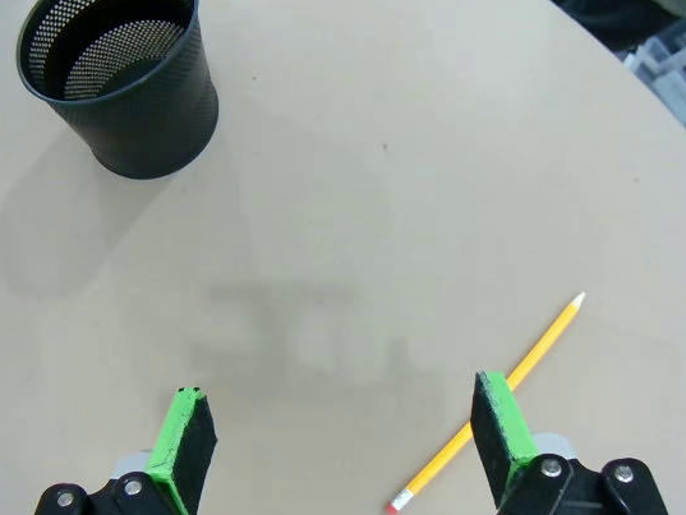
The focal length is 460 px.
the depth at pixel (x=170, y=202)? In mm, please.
243 millimeters
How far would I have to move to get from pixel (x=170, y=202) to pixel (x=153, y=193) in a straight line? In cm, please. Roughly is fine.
1 centimeter
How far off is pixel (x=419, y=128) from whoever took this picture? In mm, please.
271 millimeters
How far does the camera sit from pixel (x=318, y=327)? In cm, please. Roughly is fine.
25 centimeters
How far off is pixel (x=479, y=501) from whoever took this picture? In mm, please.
245 millimeters
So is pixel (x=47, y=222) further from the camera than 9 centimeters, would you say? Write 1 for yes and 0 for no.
1
